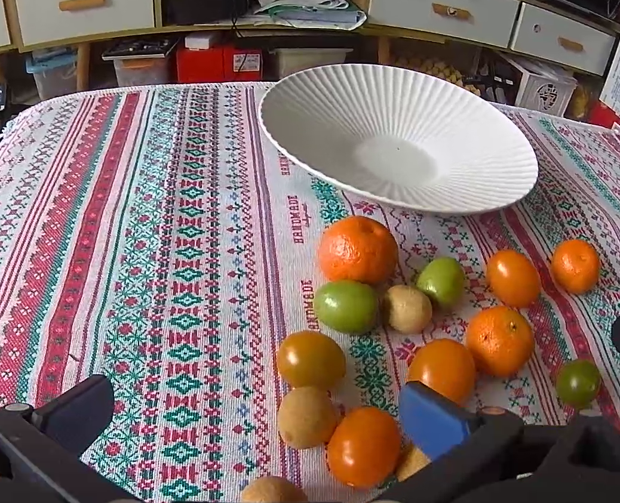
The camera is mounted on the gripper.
In camera coordinates, pixel [517, 357] has a depth of 20 centimeters.
The extra depth of pixel [378, 95] over pixel [31, 389] is 20 centimeters.
The distance between the camera and pixel [224, 40] comes out to 107 centimeters.
From the lens, pixel [166, 437] is about 18 centimeters away.
